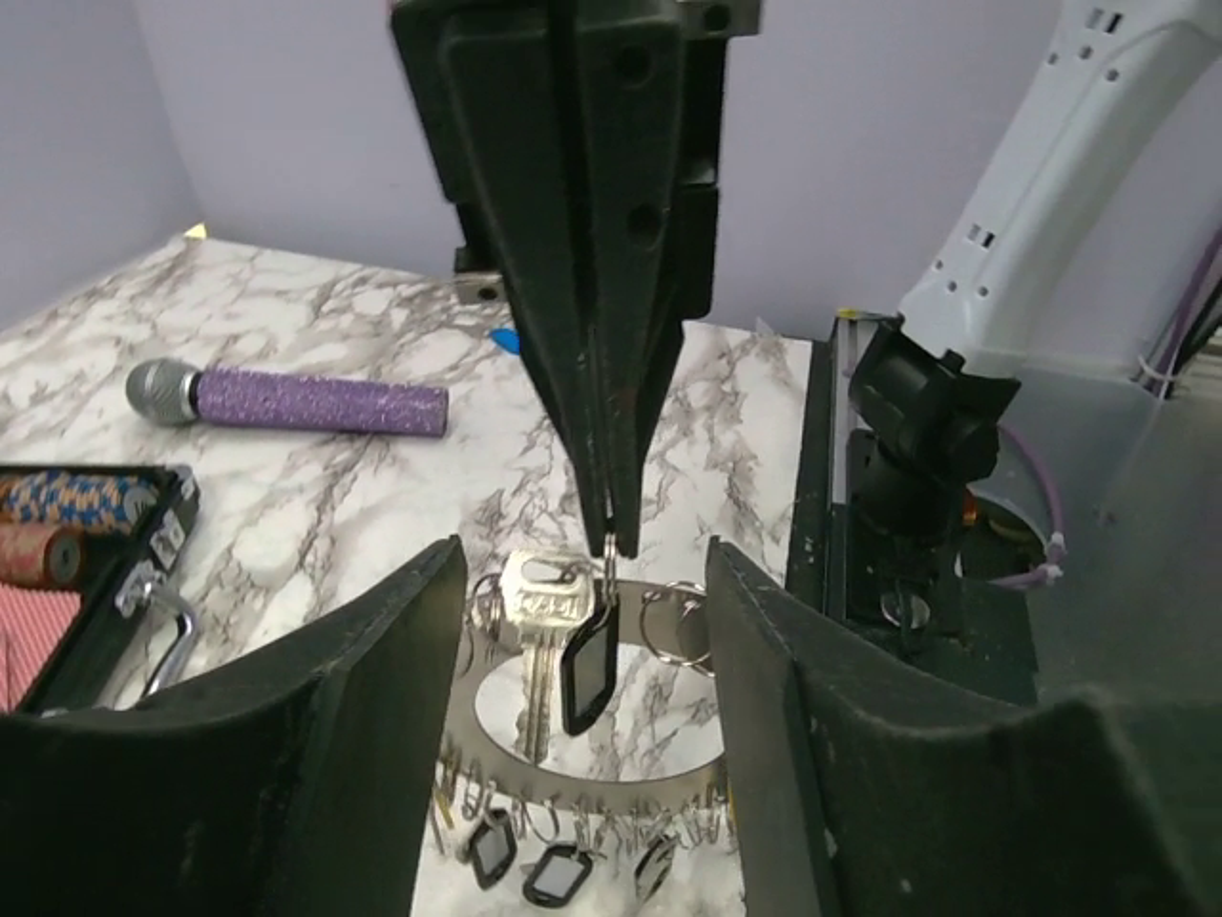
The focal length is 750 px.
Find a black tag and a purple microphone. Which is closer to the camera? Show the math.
Black tag: pixel (592, 650), depth ≈ 19.6 cm
Purple microphone: pixel (172, 392), depth ≈ 55.2 cm
Comparison: 19.6 < 55.2
Closer to the camera: black tag
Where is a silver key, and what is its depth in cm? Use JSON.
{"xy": [545, 583], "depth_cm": 19.7}
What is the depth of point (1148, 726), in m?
0.033
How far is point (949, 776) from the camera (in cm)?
4.7
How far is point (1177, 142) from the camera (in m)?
0.593
